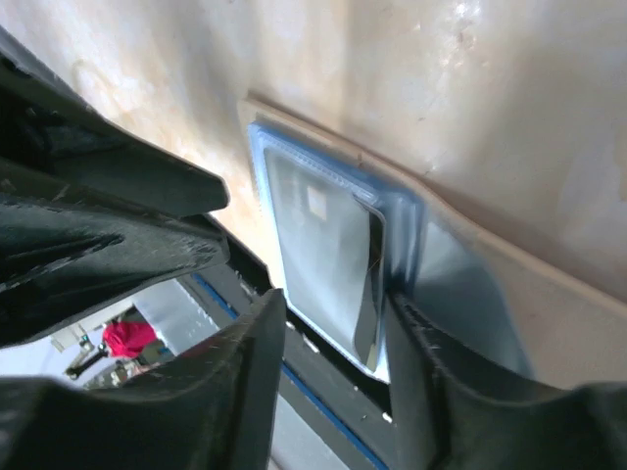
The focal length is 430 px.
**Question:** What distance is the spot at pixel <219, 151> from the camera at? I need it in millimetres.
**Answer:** Roughly 205 mm.

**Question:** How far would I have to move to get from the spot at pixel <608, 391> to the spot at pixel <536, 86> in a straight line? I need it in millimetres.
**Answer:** Roughly 64 mm.

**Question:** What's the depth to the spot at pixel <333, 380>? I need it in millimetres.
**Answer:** Roughly 247 mm.

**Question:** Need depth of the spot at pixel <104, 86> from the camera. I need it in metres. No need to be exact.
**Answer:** Roughly 0.29 m.

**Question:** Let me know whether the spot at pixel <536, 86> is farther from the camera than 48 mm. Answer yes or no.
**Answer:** Yes.

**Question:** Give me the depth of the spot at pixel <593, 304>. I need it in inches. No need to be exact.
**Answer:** Roughly 4 in.

